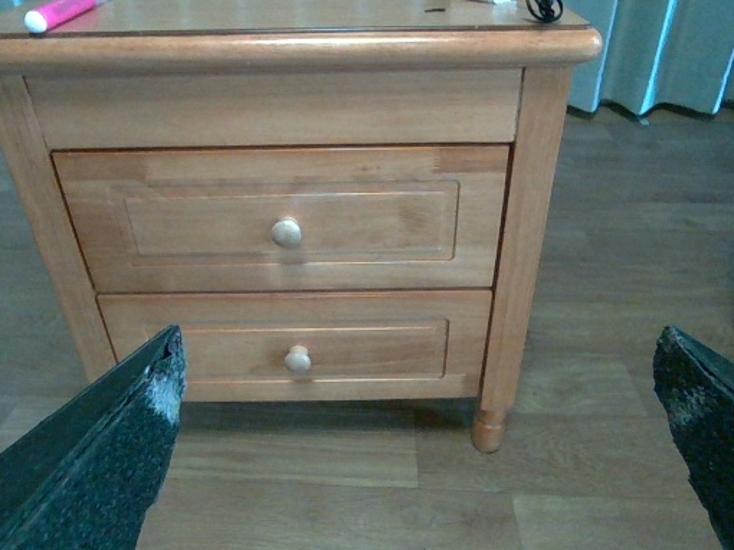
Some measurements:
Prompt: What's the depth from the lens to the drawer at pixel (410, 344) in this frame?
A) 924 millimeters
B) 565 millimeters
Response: B

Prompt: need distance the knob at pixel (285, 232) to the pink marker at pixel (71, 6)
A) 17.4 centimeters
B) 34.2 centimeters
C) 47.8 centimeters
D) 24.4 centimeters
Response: D

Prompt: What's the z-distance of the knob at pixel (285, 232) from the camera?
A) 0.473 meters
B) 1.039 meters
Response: A

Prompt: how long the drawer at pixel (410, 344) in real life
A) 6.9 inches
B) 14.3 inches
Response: B

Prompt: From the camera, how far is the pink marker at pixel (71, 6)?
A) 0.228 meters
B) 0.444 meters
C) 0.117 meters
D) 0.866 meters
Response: B

